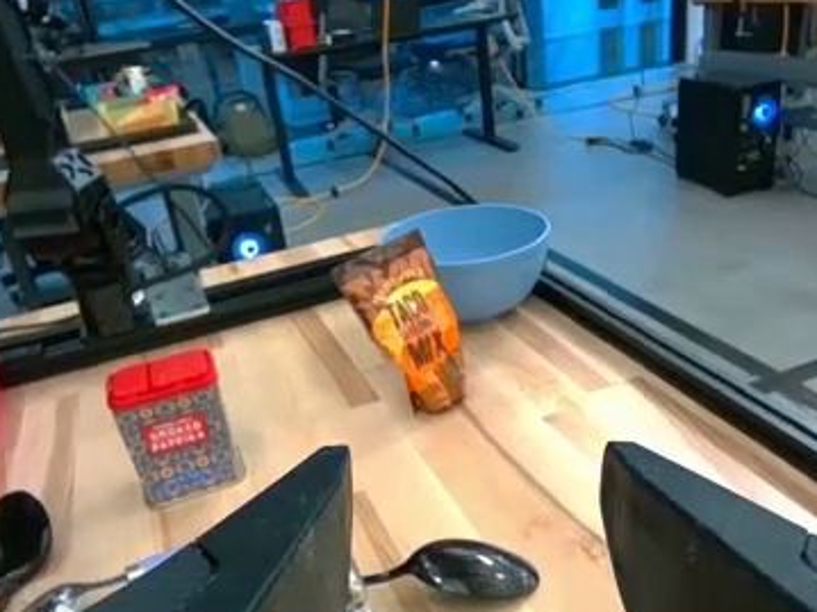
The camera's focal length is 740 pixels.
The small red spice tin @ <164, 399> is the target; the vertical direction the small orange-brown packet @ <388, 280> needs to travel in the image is down.
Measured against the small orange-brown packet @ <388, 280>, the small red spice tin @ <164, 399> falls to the left in the image.
